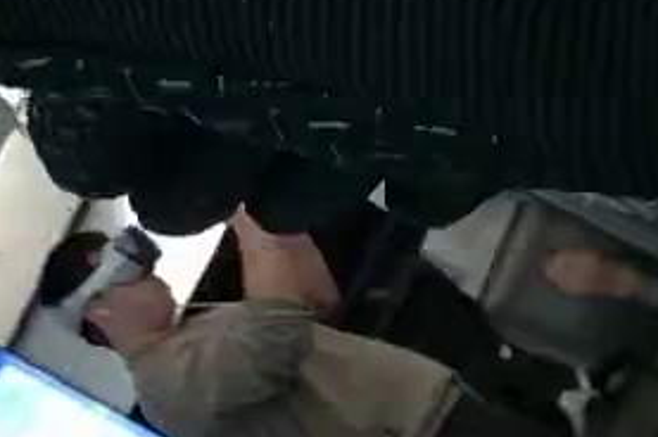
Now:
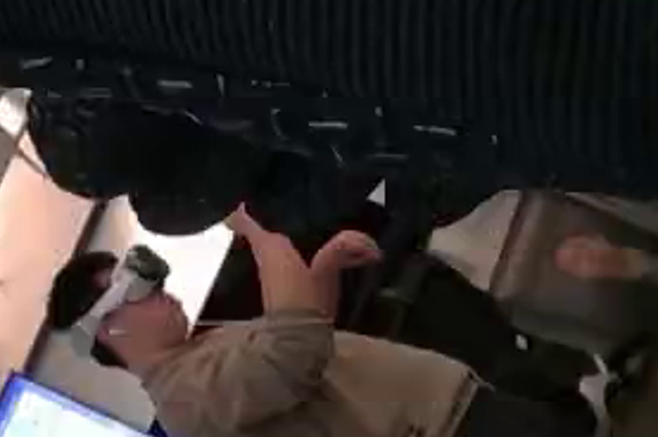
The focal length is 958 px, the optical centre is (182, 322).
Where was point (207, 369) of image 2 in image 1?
[187, 354]
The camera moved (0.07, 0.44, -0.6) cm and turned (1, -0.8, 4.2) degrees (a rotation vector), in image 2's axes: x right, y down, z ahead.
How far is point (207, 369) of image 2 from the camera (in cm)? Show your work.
Match in image 1: (187, 354)
Lens distortion: small
With the camera's turn undone = (187, 354) rotated by (-1, 0.8, -4.2) degrees = (203, 370)
Disparity in x = 203 - 207 = -4 px, too small to triangulate
Estimated depth ≈ 135.4 cm
